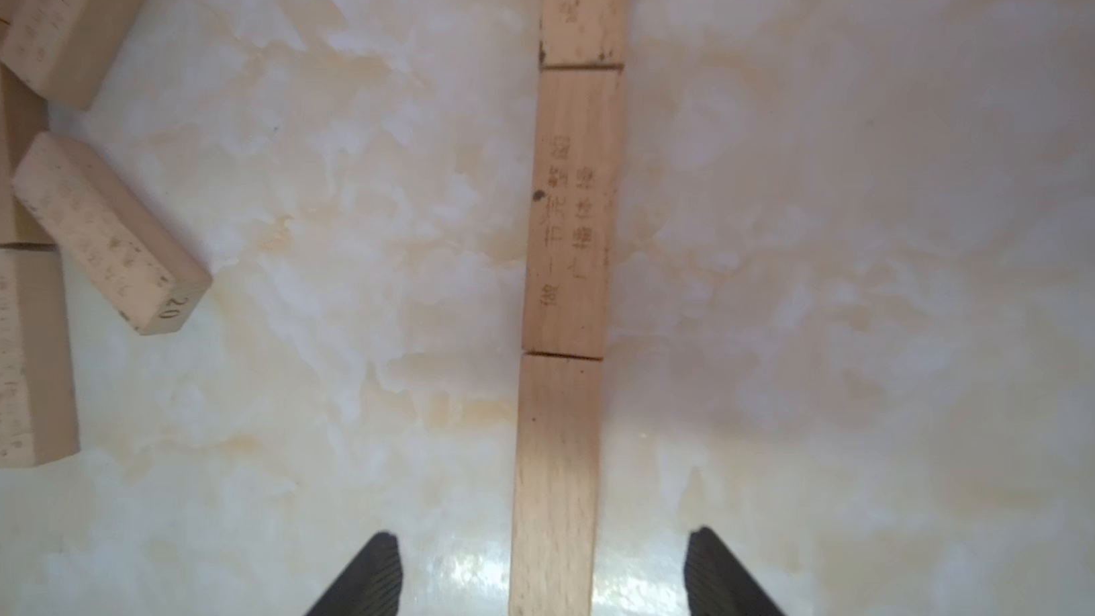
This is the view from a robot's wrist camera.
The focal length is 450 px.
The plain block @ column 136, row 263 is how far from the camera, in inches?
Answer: 6.1
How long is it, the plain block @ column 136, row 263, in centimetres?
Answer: 7.8
